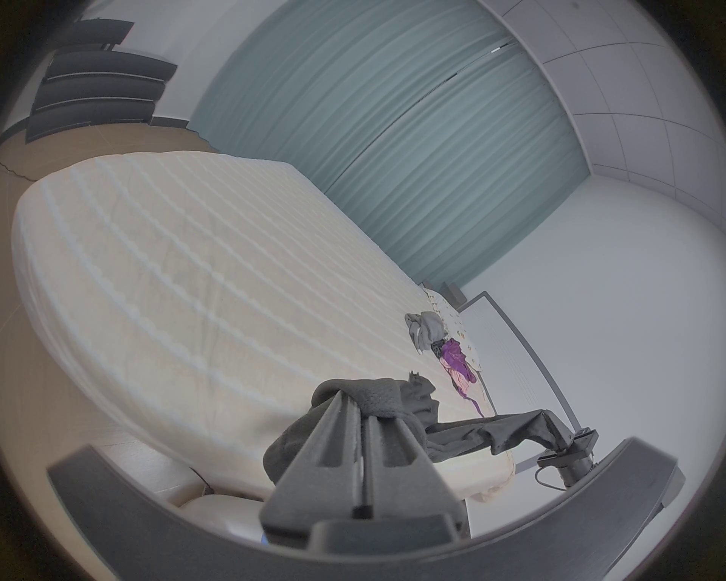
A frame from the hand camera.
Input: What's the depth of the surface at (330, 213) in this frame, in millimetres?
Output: 1119mm.
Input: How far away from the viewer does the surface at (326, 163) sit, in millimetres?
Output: 1450mm.
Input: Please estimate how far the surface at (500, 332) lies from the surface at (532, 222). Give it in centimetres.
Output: 129.8cm.
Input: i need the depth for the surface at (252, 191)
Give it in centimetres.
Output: 57.8cm.
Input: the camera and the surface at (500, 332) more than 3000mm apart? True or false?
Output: False.
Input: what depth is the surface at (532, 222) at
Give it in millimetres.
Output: 1616mm.
